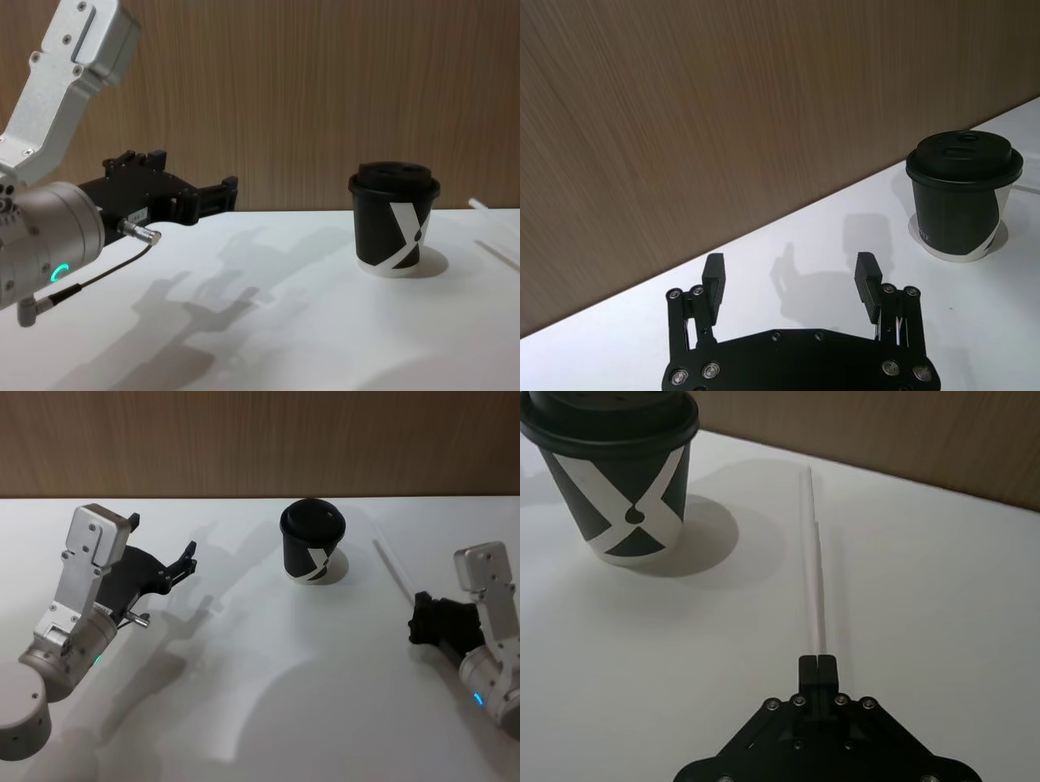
Can you estimate how far point <655, 700> is from point <971, 594>?
[1] 211 mm
[2] 111 mm
[3] 31 mm
[4] 59 mm
-> 1
Next: point <971, 594> or point <655, 700>, which is closer to the camera?
[1] point <655, 700>
[2] point <971, 594>
-> 1
Which of these two is further from the camera: point <987, 421>, point <656, 464>?
[1] point <656, 464>
[2] point <987, 421>
-> 2
Depth-wise, point <594, 415> or point <879, 588>: which comes first?
[1] point <879, 588>
[2] point <594, 415>
-> 2
Depth of point <626, 585> from the viewer?
[1] 232 mm
[2] 416 mm
[3] 129 mm
-> 1
